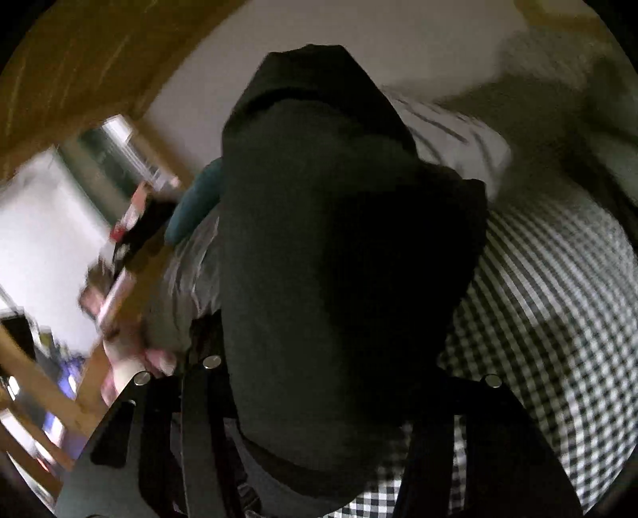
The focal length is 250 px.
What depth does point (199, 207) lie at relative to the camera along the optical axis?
770 mm

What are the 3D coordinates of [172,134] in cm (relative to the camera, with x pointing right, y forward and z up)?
(-74.3, 95.0, 62.4)

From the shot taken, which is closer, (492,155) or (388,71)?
(492,155)

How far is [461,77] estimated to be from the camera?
70.9 cm

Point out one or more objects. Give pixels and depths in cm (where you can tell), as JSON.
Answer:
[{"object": "teal pillow", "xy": [195, 207], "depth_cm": 76.9}, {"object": "jacket", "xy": [330, 258]}, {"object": "checkered bedsheet", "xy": [558, 310]}]

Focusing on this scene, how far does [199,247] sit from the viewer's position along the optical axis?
68.7 centimetres

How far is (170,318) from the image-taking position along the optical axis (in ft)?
1.947

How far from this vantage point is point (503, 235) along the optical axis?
26.4cm

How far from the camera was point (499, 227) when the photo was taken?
27.4cm

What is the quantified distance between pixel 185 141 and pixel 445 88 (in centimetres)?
122.5

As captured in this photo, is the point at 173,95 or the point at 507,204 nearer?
the point at 507,204

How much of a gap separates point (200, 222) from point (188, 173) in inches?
20.05

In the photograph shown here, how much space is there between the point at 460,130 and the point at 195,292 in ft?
2.224

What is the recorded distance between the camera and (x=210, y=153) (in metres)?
1.022

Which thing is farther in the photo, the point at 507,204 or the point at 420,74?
the point at 420,74

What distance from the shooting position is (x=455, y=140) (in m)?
0.319

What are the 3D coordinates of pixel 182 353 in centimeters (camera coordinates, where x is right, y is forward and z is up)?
(-37.0, 54.9, -25.4)

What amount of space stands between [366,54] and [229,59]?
0.565 m
